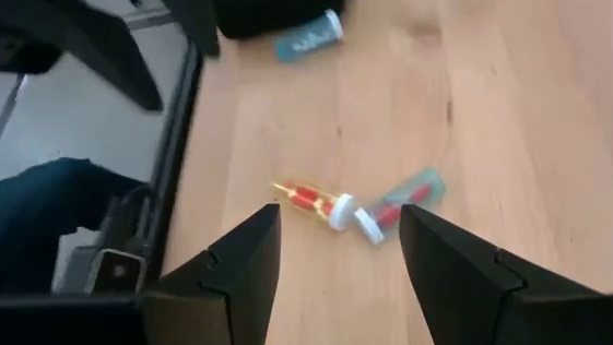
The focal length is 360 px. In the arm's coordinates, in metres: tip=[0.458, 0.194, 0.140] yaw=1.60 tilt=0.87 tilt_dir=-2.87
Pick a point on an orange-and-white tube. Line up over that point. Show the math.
Orange-and-white tube: at (308, 198)
Going straight down, the gripper lands at: (388, 288)
Error right in the picture ≈ -0.054 m
Error up in the picture ≈ 0.068 m
Picture right, in the arm's axes = (cos(yaw), sin(yaw)) = (cos(1.60), sin(1.60)) = (-0.029, 1.000)
Picture up, in the arm's axes = (-sin(yaw), cos(yaw)) = (-1.000, -0.029)
Move = error right × picture right + error up × picture up = -0.054 × (-0.029, 1.000) + 0.068 × (-1.000, -0.029) = (-0.066, -0.056) m
New position = tip + move = (0.458, 0.194) + (-0.066, -0.056) = (0.392, 0.138) m
Distance to move = √((-0.066)² + (-0.056)²) = 0.087 m
Lined up before moving (within 0.02 m)? 0.087 ≥ 0.02, so no
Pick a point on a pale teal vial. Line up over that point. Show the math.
Pale teal vial: at (308, 39)
Going straight down, the gripper lands at: (388, 288)
Error right in the picture ≈ -0.052 m
Error up in the picture ≈ 0.221 m
Picture right, in the arm's axes = (cos(yaw), sin(yaw)) = (cos(1.60), sin(1.60)) = (-0.029, 1.000)
Picture up, in the arm's axes = (-sin(yaw), cos(yaw)) = (-1.000, -0.029)
Move = error right × picture right + error up × picture up = -0.052 × (-0.029, 1.000) + 0.221 × (-1.000, -0.029) = (-0.219, -0.058) m
New position = tip + move = (0.458, 0.194) + (-0.219, -0.058) = (0.239, 0.136) m
Distance to move = √((-0.219)² + (-0.058)²) = 0.227 m
Lined up before moving (within 0.02 m)? 0.227 ≥ 0.02, so no
